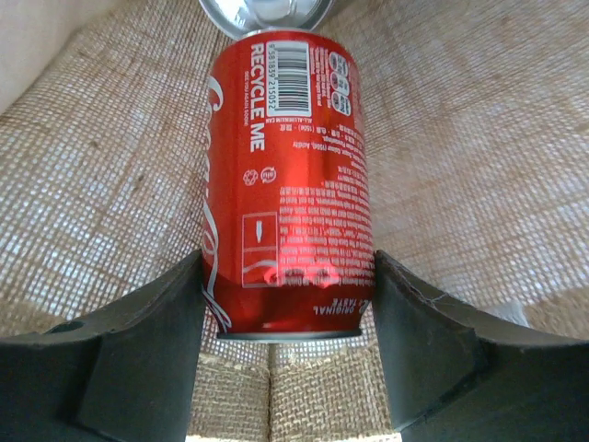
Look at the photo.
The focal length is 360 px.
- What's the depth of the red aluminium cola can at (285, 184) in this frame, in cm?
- 11.8cm.
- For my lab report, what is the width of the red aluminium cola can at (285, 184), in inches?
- 2.3in.
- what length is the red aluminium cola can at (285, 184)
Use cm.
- 10.8cm.
